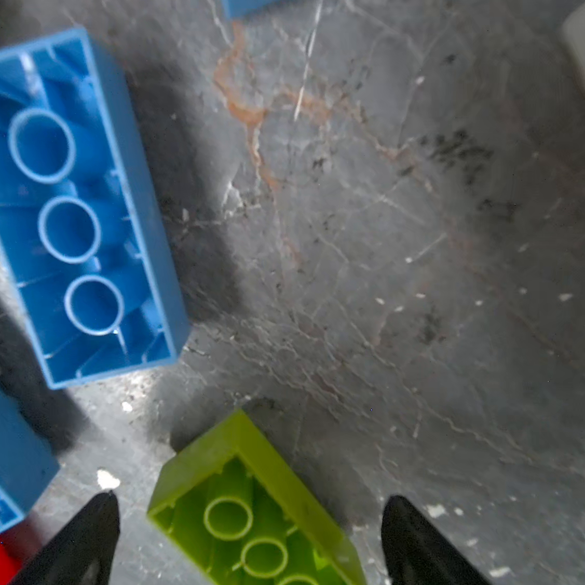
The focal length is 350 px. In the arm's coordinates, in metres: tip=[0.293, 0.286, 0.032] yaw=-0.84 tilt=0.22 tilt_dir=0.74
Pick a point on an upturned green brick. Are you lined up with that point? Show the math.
Upturned green brick: at (261, 538)
Where the gripper would land: (250, 508)
Offset right in the picture ≈ 0.003 m
Offset up in the picture ≈ -0.010 m
Picture right, in the arm's axes = (cos(yaw), sin(yaw)) = (cos(-0.84), sin(-0.84)) = (0.667, -0.745)
Picture up, in the arm's axes = (-sin(yaw), cos(yaw)) = (0.745, 0.667)
Move = offset right × picture right + offset up × picture up = 0.003 × (0.667, -0.745) + (-0.010) × (0.745, 0.667) = (-0.005, -0.009) m
New position = tip + move = (0.293, 0.286) + (-0.005, -0.009) = (0.288, 0.277) m
Length of the move = √((-0.005)² + (-0.009)²) = 0.010 m
Lined up (within 0.02 m)? 0.010 < 0.02, so yes
